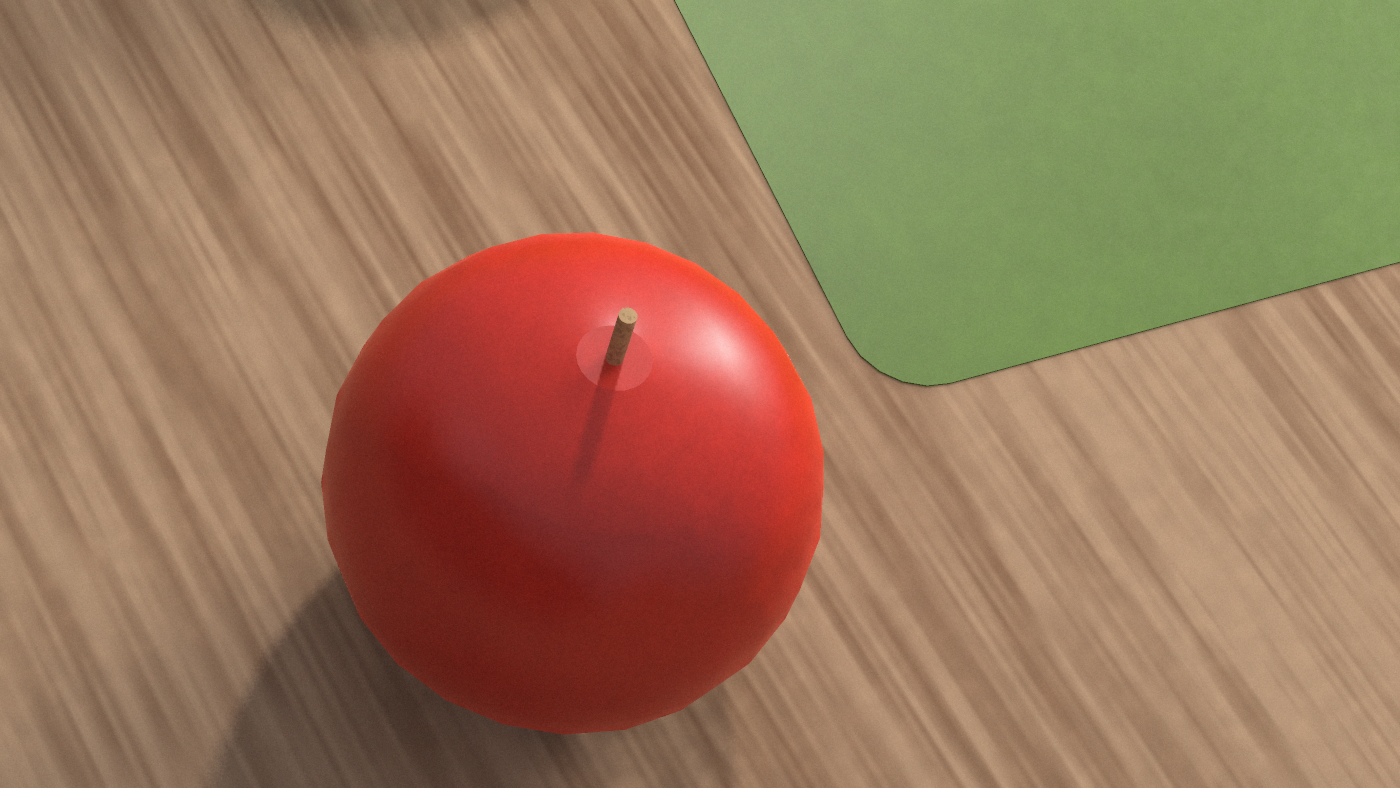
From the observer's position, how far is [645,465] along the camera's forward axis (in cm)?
33.1

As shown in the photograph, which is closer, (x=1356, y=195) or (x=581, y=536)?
(x=581, y=536)

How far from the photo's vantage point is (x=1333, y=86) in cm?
48.3

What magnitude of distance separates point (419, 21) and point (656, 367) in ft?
0.438

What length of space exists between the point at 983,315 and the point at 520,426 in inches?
5.11

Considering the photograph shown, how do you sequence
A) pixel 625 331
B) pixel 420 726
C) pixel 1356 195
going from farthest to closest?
pixel 1356 195
pixel 420 726
pixel 625 331

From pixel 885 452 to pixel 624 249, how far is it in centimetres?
8.2

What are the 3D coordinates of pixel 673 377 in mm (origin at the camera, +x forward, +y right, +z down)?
(337, -4, -2)

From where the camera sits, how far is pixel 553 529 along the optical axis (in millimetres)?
329

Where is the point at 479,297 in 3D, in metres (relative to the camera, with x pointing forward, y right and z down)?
(0.343, -0.030, -0.013)

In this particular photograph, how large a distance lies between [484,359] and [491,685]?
45mm

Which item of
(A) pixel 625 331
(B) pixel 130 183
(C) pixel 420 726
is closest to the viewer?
(A) pixel 625 331

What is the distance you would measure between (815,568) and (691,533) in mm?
73

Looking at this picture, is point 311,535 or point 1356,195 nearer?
point 311,535

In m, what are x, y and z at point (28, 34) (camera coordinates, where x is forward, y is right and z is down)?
(0.428, -0.114, -0.061)

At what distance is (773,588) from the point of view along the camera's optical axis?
1.136 feet

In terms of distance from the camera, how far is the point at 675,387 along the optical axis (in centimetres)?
33.7

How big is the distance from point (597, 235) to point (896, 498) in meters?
0.081

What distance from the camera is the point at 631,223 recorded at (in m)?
0.432

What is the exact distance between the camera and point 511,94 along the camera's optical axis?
1.450 ft

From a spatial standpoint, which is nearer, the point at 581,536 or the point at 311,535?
the point at 581,536

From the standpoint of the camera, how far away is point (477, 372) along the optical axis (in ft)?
1.099

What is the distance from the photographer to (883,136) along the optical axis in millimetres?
454
